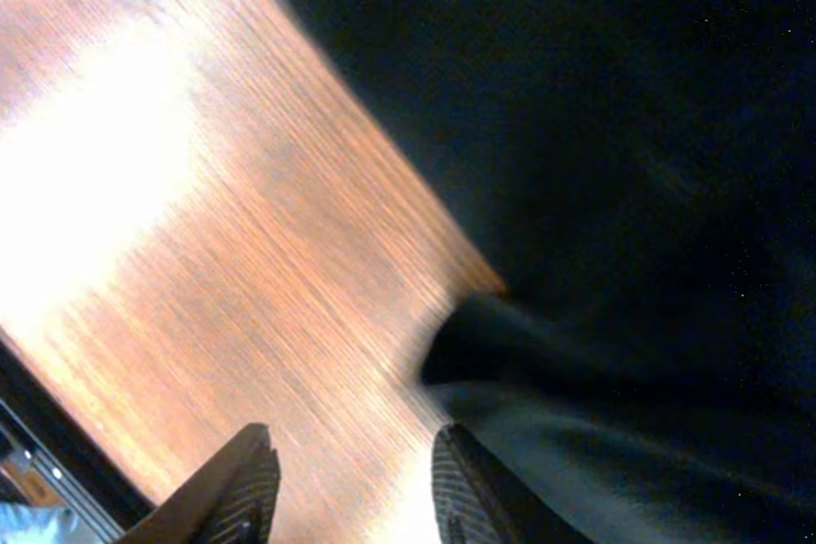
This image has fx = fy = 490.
> lateral delta fingertips to the black fabric located at 614,129
Answer in a sentence.
In the left-right direction, the black fabric located at 614,129 is displaced from the claw by 4.9 centimetres to the right.
> vertical distance from gripper axis to the black fabric located at 614,129 (tool frame)? Answer in a sentence.
The vertical component of the black fabric located at 614,129's offset from the gripper axis, in the wrist image, is 5.7 centimetres up.
